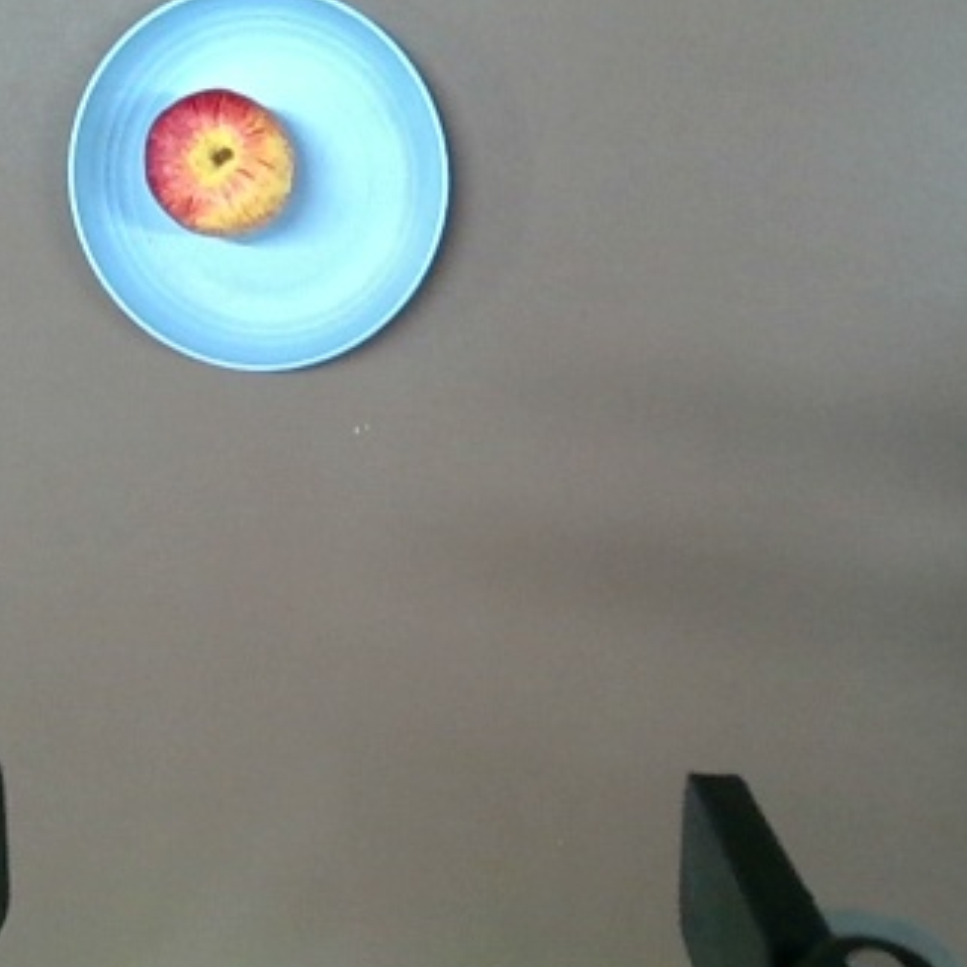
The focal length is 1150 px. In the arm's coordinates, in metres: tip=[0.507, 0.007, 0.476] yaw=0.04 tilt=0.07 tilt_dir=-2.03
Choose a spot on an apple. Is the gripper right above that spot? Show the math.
Apple: pixel (220, 164)
Where the gripper would land: (430, 388)
Gap right in the picture ≈ -0.098 m
Gap up in the picture ≈ 0.122 m
Picture right, in the arm's axes = (cos(yaw), sin(yaw)) = (cos(0.04), sin(0.04)) = (0.999, 0.040)
Picture up, in the arm's axes = (-sin(yaw), cos(yaw)) = (-0.040, 0.999)
Move = gap right × picture right + gap up × picture up = -0.098 × (0.999, 0.040) + 0.122 × (-0.040, 0.999) = (-0.103, 0.118) m
Target = tip + move = (0.507, 0.007) + (-0.103, 0.118) = (0.404, 0.125) m
Length of the move = √((-0.103)² + 0.118²) = 0.157 m
Lined up (within 0.02 m)? 0.157 ≥ 0.02, so no
